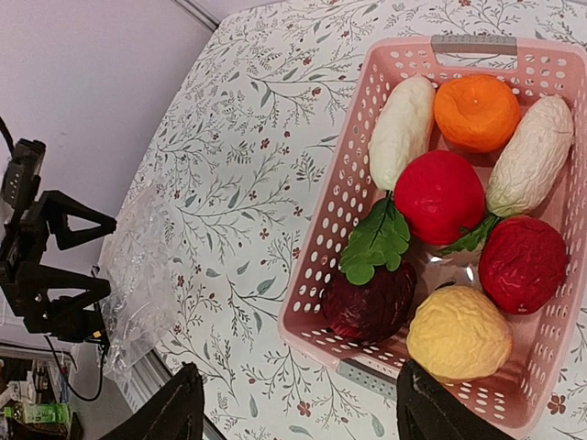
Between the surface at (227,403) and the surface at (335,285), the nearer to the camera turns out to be the surface at (335,285).
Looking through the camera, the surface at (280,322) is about 0.24 m away.
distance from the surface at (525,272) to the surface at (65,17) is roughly 0.87 m
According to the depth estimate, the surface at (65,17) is 0.47 m from the camera.
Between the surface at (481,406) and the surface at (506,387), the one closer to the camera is the surface at (481,406).
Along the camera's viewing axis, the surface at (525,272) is 0.16 m out.
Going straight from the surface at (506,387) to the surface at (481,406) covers 0.05 m.
